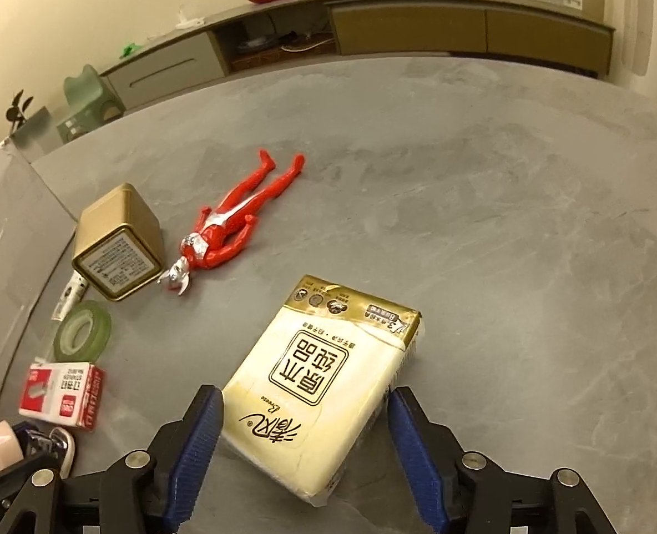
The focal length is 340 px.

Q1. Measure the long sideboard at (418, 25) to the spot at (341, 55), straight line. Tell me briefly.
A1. Roughly 327 millimeters in a straight line.

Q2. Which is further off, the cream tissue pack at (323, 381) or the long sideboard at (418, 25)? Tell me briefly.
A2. The long sideboard is more distant.

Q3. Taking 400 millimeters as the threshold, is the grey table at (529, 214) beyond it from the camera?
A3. no

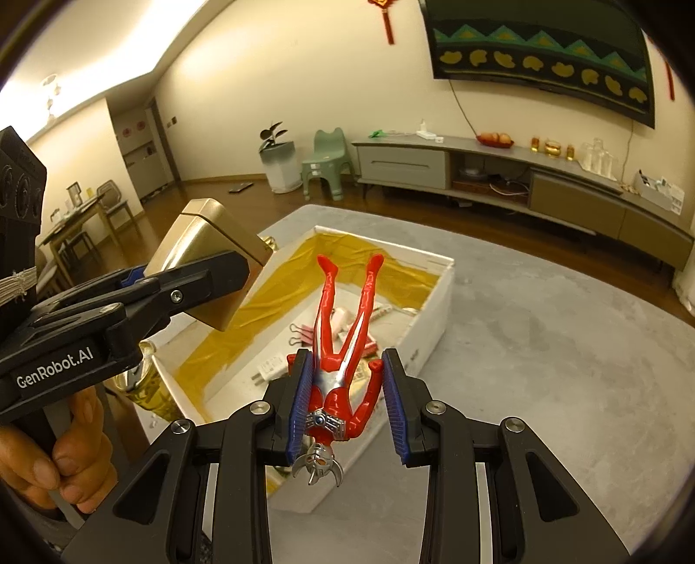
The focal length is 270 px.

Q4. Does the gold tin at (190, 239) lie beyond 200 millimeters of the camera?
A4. no

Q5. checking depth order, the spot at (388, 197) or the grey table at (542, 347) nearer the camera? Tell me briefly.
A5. The grey table at (542, 347) is closest.

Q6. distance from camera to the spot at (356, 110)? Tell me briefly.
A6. Somewhere near 1711 millimeters.

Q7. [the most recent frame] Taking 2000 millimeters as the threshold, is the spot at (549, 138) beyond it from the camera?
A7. no

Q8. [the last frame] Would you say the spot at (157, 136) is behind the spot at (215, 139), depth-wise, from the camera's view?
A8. yes

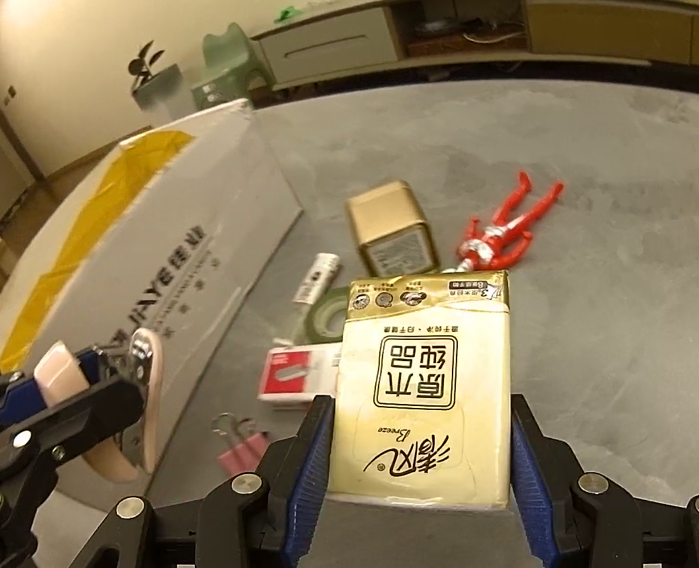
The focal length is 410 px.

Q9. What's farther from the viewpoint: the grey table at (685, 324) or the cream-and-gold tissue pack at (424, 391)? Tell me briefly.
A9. The grey table is deeper.

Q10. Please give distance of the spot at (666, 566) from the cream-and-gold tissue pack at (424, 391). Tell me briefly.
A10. Somewhere around 78 millimeters.

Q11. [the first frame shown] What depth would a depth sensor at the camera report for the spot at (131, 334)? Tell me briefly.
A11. The depth is 174 millimeters.

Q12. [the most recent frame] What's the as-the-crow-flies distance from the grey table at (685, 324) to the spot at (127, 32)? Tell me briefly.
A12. Approximately 3065 millimeters.

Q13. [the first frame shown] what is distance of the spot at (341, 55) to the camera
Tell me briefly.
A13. Roughly 1166 millimeters.

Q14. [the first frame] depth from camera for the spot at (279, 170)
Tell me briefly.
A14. I'd say 238 millimeters.

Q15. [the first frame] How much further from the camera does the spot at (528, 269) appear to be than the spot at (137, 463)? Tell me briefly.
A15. By about 89 millimeters.

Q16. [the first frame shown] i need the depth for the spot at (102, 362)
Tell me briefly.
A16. About 165 millimeters.

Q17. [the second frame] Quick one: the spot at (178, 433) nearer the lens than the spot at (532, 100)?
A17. yes

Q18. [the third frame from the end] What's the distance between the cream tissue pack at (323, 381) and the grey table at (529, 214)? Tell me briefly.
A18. Just about 151 millimeters.

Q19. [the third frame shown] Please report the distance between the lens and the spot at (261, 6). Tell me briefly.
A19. Close to 1692 millimeters.

